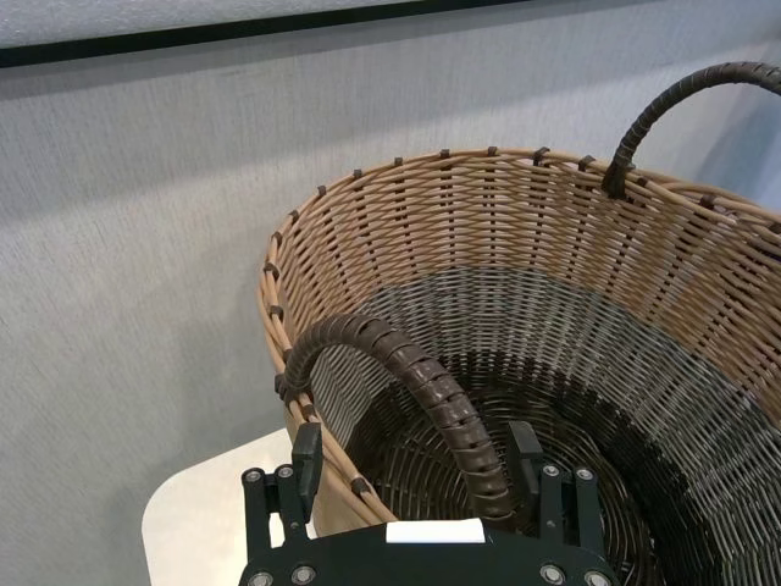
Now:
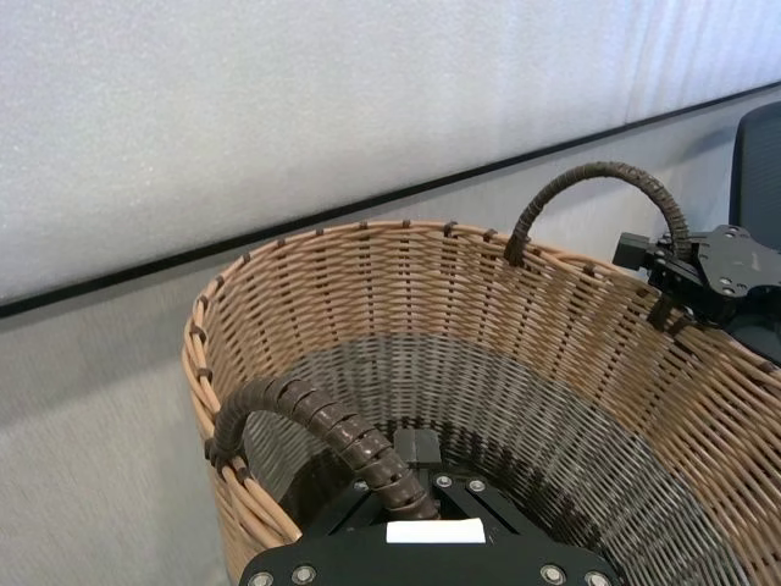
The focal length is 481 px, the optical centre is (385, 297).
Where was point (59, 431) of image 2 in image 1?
[39, 247]
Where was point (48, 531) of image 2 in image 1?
[36, 359]
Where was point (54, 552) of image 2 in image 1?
[45, 382]
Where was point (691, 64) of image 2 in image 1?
out of view
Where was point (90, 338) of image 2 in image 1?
[69, 135]
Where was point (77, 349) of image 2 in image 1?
[53, 147]
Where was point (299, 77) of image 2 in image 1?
out of view
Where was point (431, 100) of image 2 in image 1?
out of view
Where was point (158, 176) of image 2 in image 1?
out of view
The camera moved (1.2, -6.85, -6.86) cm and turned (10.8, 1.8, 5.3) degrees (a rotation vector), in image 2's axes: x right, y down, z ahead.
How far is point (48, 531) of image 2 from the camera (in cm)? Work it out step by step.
Match in image 1: (36, 359)
Lens distortion: small
With the camera's turn undone = (36, 359) rotated by (-10.8, -1.8, -5.3) degrees = (6, 493)
Shift in x = 6 − 48 = -42 px
Pixels from centre = 6 − 385 = -379 px
Depth = (focal length × move right − pixels from centre × move ahead) ÷ shift = (481 × 1.2 − (-379) × (-6.86)) ÷ (-42) = (577.2 − 2599.94) ÷ (-42) = -2022.74 ÷ (-42) = 48.2 cm
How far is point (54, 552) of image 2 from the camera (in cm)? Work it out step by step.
Match in image 1: (45, 382)
Lens distortion: small
With the camera's turn undone = (45, 382) rotated by (-10.8, -1.8, -5.3) degrees = (15, 519)
Shift in x = 15 − 54 = -39 px
Pixels from centre = 15 − 385 = -370 px
Depth = (focal length × move right − pixels from centre × move ahead) ÷ shift = (481 × 1.2 − (-370) × (-6.86)) ÷ (-39) = (577.2 − 2538.2) ÷ (-39) = -1961 ÷ (-39) = 50.3 cm
